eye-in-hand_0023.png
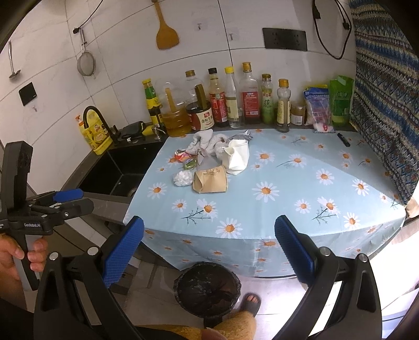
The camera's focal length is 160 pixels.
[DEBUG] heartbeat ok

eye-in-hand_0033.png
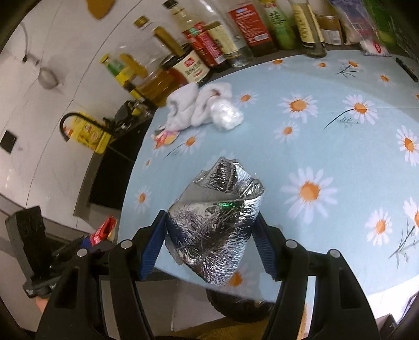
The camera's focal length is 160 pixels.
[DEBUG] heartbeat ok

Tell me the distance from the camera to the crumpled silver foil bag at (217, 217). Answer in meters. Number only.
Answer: 0.089
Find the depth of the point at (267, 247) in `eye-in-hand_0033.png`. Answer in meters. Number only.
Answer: 0.079
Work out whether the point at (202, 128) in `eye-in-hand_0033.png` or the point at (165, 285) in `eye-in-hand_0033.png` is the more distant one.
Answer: point at (165, 285) in `eye-in-hand_0033.png`
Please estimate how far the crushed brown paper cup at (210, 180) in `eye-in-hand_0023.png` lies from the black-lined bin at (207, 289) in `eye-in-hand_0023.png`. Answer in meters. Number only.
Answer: 0.563
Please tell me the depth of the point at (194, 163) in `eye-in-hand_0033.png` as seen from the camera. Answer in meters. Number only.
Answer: 0.274
